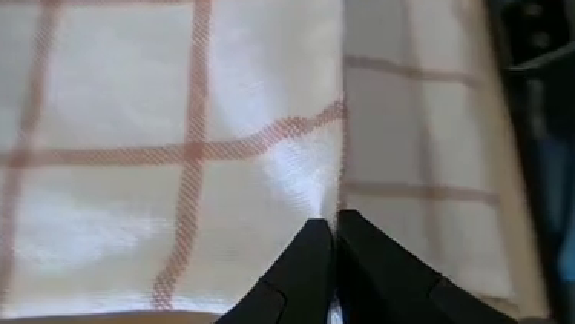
<question>For this image, determine the depth of the surface at [453, 189]. In centimeters, please.</question>
<answer>26 centimetres.</answer>
<question>How much distance lies between the surface at [6, 42] and the surface at [131, 77], point to point, in centimeters?</question>
<answer>5 centimetres.</answer>
<question>Given the surface at [253, 71] and the surface at [371, 129], return the one farther from the camera.</question>
<answer>The surface at [371, 129].</answer>
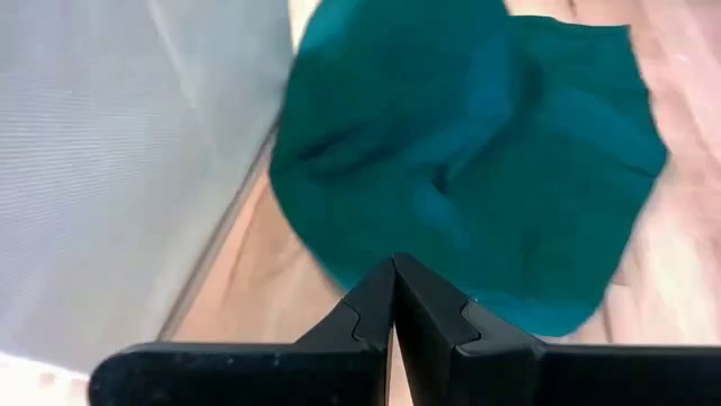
<question>For this image, determine the depth of the surface at [49, 24]. In centimeters, please.</question>
<answer>12 centimetres.</answer>
<question>How much distance lies between the surface at [123, 325] and the surface at [231, 160], point to point, in centimeters?</question>
<answer>13 centimetres.</answer>
<question>Given the surface at [35, 81] and the surface at [231, 160], return the one farther from the camera.</question>
<answer>The surface at [231, 160].</answer>
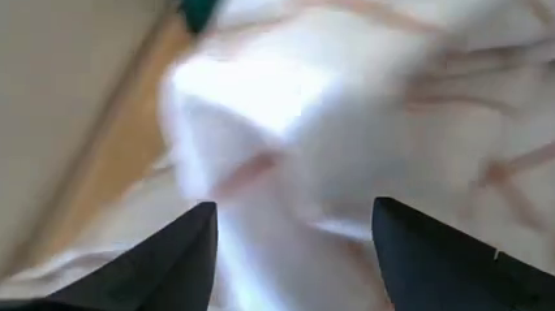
<question>For this image, determine the depth of the surface at [50, 89]. In centimeters, please.</question>
<answer>23 centimetres.</answer>
<question>How much distance lies between the surface at [14, 267] and the surface at [26, 122], point to point, in centimeters?</question>
<answer>8 centimetres.</answer>
<question>Given the surface at [107, 30] and the surface at [439, 262], return the one farther from the camera.</question>
<answer>The surface at [107, 30].</answer>
